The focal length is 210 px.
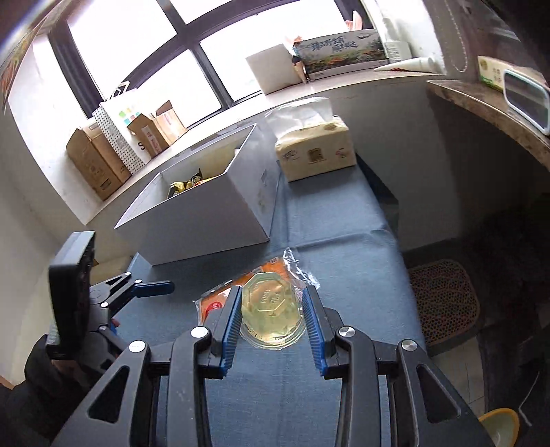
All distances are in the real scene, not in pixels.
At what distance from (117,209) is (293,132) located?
69.5 cm

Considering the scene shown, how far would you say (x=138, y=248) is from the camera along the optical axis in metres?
0.364

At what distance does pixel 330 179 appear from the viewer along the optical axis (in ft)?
1.132

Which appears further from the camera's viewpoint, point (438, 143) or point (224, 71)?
point (224, 71)

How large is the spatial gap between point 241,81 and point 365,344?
1.083 metres

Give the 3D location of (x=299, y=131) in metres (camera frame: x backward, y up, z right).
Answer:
(-0.343, 0.192, 0.051)

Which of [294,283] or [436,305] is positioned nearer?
[294,283]

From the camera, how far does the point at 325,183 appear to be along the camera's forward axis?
1.125ft

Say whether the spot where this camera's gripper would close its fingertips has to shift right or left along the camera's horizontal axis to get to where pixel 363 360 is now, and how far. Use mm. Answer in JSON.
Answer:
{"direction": "right", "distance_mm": 30}

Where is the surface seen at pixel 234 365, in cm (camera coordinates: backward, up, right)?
(-19.4, -13.5, -3.9)

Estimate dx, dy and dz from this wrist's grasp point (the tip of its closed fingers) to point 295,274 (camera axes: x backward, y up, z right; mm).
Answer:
(-107, -4, 27)

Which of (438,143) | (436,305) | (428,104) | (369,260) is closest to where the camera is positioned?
(369,260)

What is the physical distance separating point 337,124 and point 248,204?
0.210 metres

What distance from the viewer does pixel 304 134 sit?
0.332 m

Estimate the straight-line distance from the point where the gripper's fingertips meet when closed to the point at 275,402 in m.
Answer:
0.115

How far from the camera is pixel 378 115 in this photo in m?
0.372

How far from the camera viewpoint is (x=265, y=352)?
192mm

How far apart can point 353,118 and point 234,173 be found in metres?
0.327

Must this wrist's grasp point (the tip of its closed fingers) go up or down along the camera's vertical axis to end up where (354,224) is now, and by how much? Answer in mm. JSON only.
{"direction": "up", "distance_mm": 54}

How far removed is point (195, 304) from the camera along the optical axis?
0.897 ft

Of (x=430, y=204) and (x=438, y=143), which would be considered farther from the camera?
(x=430, y=204)

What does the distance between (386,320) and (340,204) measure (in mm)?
181

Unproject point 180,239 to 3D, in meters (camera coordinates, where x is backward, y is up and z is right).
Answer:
(-0.324, -0.001, -0.149)

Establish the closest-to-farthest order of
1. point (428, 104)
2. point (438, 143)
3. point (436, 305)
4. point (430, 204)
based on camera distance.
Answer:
point (428, 104) < point (438, 143) < point (430, 204) < point (436, 305)

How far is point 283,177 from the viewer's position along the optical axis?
0.414 metres

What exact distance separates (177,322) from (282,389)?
7.20 inches

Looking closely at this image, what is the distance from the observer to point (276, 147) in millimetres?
346
